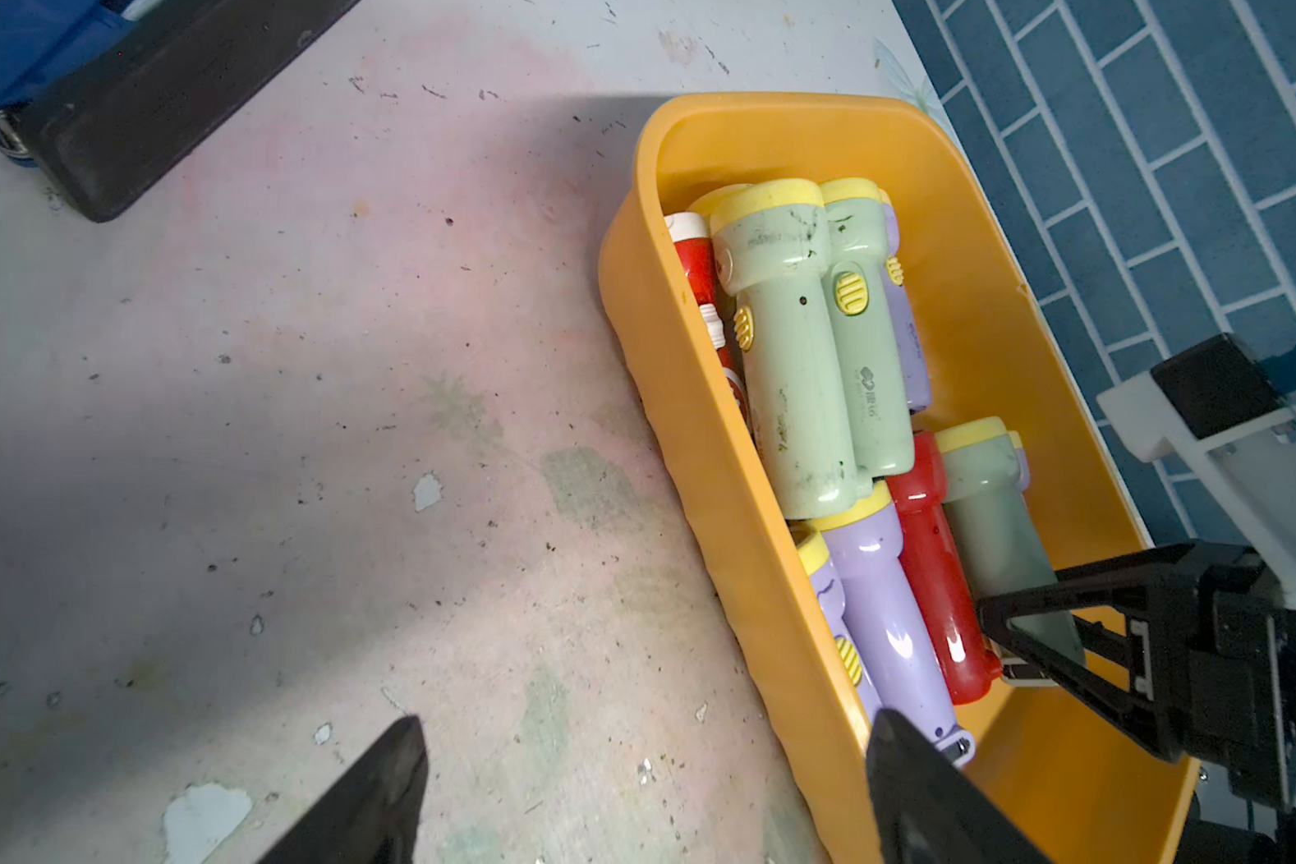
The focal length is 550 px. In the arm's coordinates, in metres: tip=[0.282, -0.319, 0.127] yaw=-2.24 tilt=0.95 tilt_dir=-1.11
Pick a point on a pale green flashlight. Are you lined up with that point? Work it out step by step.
Pale green flashlight: at (994, 525)
Where the gripper would land if lowered straight down: (472, 674)
Gap right in the image ≈ 0.238 m
Gap up in the image ≈ 0.057 m
Image right, in the arm's axes = (cos(yaw), sin(yaw)) = (cos(-2.24), sin(-2.24)) = (-0.620, -0.784)
Image up, in the arm's axes = (-sin(yaw), cos(yaw)) = (0.784, -0.620)
Move = gap right * image right + gap up * image up = 0.238 * (-0.620, -0.784) + 0.057 * (0.784, -0.620) = (-0.103, -0.222) m
New position = tip + move = (0.282, -0.319) + (-0.103, -0.222) = (0.179, -0.541) m
Length of the move = sqrt((-0.103)^2 + (-0.222)^2) = 0.245 m
Lined up (within 0.02 m)? 0.245 >= 0.02, so no
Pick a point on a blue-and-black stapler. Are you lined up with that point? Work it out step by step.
Blue-and-black stapler: at (151, 43)
Where the gripper would land if lowered straight down: (472, 674)
Gap right in the image ≈ -0.118 m
Gap up in the image ≈ 0.163 m
Image right, in the arm's axes = (cos(yaw), sin(yaw)) = (cos(-2.24), sin(-2.24)) = (-0.620, -0.784)
Image up, in the arm's axes = (-sin(yaw), cos(yaw)) = (0.784, -0.620)
Move = gap right * image right + gap up * image up = -0.118 * (-0.620, -0.784) + 0.163 * (0.784, -0.620) = (0.201, -0.009) m
New position = tip + move = (0.282, -0.319) + (0.201, -0.009) = (0.483, -0.328) m
Length of the move = sqrt(0.201^2 + (-0.009)^2) = 0.201 m
Lined up (within 0.02 m)? 0.201 >= 0.02, so no
